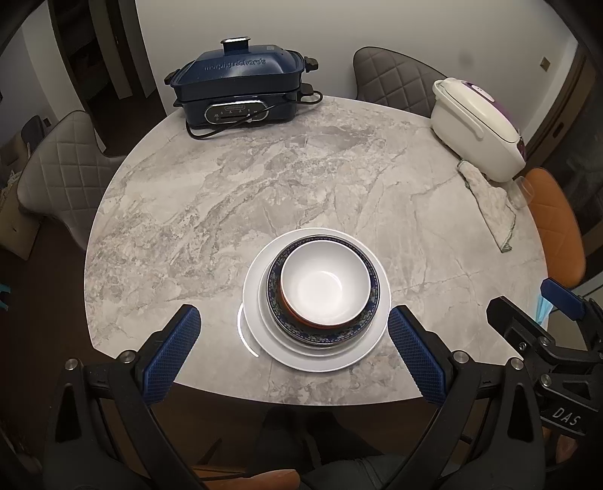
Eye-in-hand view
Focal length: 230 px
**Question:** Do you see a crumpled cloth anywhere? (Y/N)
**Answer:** Y

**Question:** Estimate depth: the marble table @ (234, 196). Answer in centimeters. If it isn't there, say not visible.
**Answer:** 43.6 centimeters

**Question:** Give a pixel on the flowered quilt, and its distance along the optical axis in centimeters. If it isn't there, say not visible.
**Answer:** not visible

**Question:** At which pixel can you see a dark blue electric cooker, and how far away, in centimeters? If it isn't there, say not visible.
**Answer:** (241, 90), 43.9 centimeters

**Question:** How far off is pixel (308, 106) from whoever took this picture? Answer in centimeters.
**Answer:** 59.8 centimeters

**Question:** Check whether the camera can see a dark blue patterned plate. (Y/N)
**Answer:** Y

